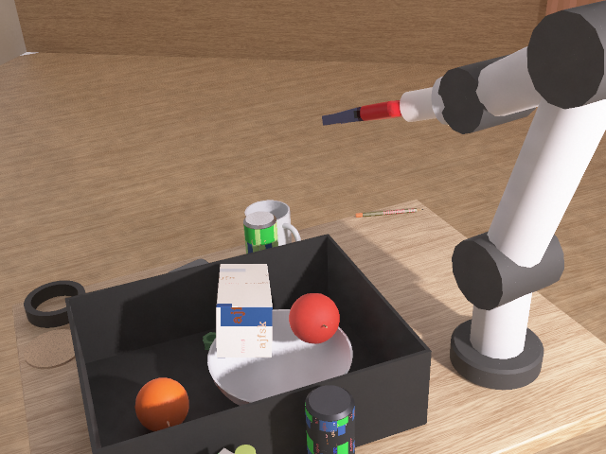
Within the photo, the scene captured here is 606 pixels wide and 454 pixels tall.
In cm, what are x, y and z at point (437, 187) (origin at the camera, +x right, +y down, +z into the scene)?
(55.1, -16.1, 289.9)

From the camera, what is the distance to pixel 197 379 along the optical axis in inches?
38.45

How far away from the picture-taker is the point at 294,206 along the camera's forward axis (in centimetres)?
281.1

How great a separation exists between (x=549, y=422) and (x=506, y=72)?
43.7cm

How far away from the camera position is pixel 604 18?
2.132 feet

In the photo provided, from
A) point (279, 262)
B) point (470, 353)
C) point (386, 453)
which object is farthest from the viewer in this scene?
point (279, 262)

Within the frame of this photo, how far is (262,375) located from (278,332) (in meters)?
0.07

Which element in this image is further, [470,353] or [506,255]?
[470,353]

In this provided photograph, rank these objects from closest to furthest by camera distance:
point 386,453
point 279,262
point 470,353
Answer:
point 386,453, point 470,353, point 279,262

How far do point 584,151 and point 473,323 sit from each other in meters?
0.30

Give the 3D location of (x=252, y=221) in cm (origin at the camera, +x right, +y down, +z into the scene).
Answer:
(-7.9, -0.8, 109.3)

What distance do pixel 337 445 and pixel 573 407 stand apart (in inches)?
13.76

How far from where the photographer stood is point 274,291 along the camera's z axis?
108.5cm

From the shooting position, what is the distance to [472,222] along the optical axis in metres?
2.65

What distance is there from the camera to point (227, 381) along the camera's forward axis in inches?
37.15

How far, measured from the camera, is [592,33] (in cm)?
64.2

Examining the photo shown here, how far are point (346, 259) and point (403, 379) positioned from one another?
23.0cm

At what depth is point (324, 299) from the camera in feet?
3.12

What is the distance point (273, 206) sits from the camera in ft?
4.16

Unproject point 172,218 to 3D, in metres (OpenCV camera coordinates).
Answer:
(-0.520, -0.036, 2.772)

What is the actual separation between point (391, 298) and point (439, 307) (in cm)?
7.7
